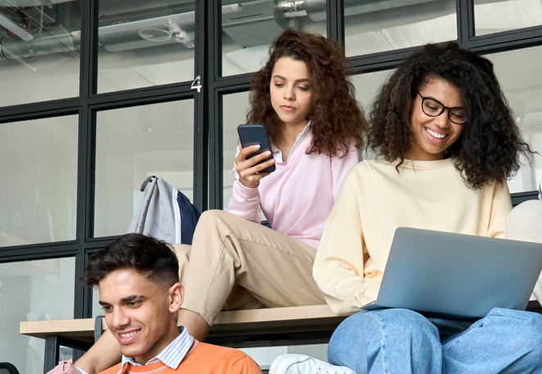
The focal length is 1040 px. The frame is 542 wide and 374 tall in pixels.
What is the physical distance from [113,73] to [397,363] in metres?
2.02

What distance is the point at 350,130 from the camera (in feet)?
9.22

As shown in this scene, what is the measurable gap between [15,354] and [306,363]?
1.67 meters

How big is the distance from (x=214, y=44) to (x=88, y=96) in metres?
0.48

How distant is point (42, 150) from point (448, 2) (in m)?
1.48

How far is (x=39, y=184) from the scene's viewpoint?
3655 mm

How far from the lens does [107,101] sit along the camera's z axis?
11.9 ft

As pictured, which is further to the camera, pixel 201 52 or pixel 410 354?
pixel 201 52

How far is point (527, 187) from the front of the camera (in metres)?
3.02

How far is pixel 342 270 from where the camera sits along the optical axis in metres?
2.32

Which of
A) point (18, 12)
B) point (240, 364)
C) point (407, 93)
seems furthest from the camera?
point (18, 12)

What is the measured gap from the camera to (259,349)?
315 centimetres

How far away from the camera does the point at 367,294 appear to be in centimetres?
223

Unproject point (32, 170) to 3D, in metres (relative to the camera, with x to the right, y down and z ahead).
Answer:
(-0.82, -0.05, 3.68)

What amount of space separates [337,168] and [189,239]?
0.44 metres

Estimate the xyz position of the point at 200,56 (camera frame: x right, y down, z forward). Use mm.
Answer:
(-230, -431, 3562)

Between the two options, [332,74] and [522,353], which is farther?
[332,74]

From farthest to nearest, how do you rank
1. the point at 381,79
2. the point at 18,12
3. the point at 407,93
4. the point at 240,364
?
the point at 18,12
the point at 381,79
the point at 407,93
the point at 240,364

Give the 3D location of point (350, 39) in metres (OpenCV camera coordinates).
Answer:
(0.26, -0.47, 3.38)

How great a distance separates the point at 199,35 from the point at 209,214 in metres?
1.21

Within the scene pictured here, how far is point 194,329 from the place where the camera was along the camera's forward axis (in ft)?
7.79

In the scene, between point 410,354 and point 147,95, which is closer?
point 410,354

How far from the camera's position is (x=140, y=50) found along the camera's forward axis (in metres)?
3.66
